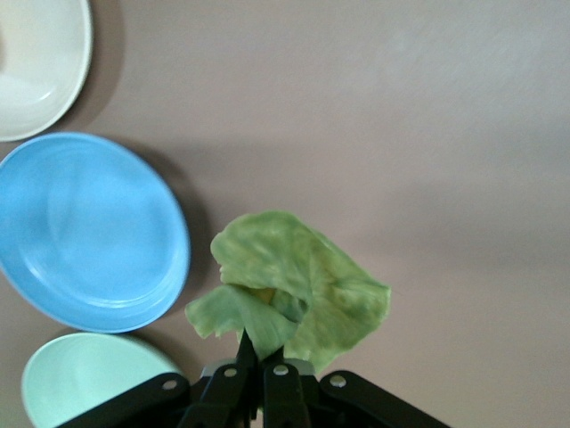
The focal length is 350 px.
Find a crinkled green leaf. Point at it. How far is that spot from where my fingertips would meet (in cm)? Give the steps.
Where the fingertips would meet: pixel (264, 341), depth ≈ 16.4 cm
Crinkled green leaf: pixel (294, 290), depth ≈ 14.4 cm
Ahead = object depth - fingertip depth = 14.4 - 16.4 = -2.0 cm
Right of the fingertips ≈ 1.4 cm
Down from the fingertips ≈ -2.9 cm
Total distance = sqrt(ahead^2 + right^2 + down^2) = sqrt((-2.0)^2 + 1.4^2 + (-2.9)^2) = 3.8 cm
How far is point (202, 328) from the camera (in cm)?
14.9
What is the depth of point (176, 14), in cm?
27.7
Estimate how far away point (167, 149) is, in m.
0.310
